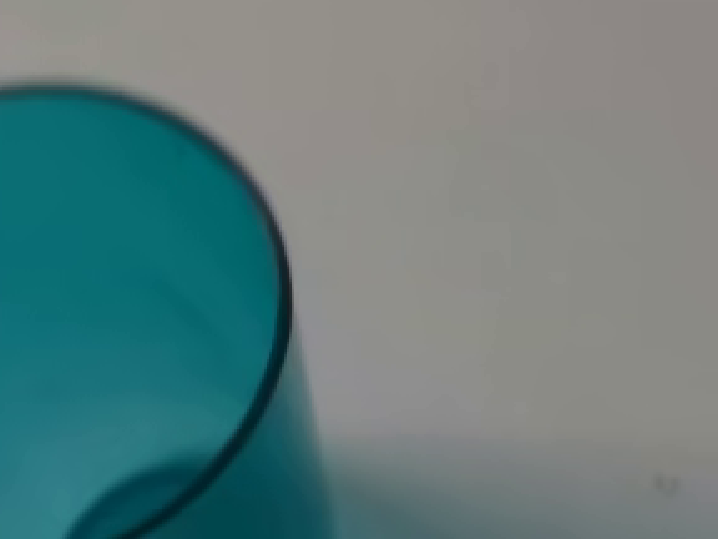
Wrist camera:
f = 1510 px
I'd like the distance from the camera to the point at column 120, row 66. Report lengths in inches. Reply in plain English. The distance from the camera to the point at column 120, row 66 is 13.3 inches.
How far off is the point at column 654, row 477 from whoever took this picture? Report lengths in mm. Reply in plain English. The range from the camera to the point at column 654, row 477 is 284 millimetres.
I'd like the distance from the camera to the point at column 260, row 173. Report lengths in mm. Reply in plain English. In this image, the depth of the point at column 260, row 173 is roughly 323 millimetres.
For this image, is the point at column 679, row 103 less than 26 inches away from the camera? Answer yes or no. yes
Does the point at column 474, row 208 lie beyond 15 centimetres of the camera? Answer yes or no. yes
